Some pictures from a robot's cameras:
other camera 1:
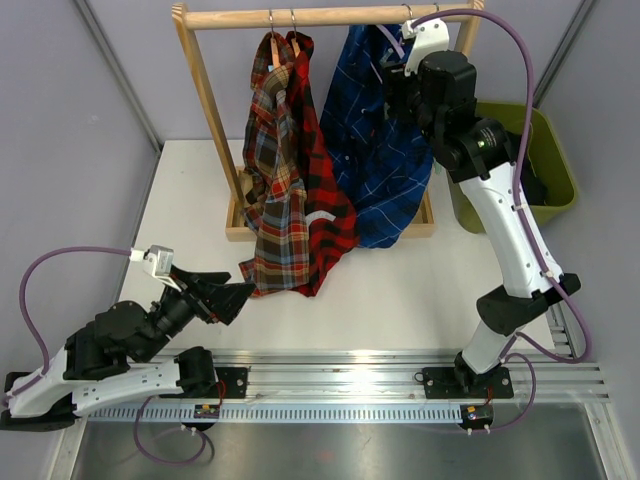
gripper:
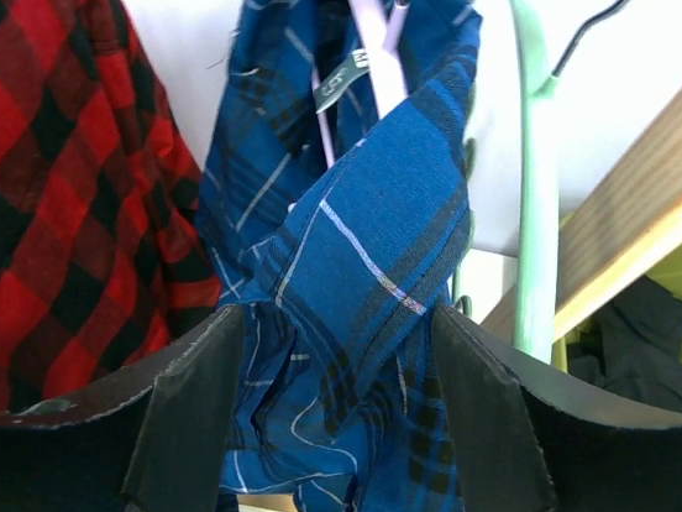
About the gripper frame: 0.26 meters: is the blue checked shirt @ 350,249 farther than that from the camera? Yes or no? No
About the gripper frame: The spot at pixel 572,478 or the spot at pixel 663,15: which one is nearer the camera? The spot at pixel 572,478 sits closer.
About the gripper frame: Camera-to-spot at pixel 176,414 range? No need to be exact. The depth is 0.09 meters.
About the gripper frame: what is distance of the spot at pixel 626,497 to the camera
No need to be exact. Roughly 0.06 meters.
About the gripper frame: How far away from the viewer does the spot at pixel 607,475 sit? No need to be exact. I'd estimate 0.05 meters.
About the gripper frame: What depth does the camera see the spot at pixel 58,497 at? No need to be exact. 0.06 meters, roughly.
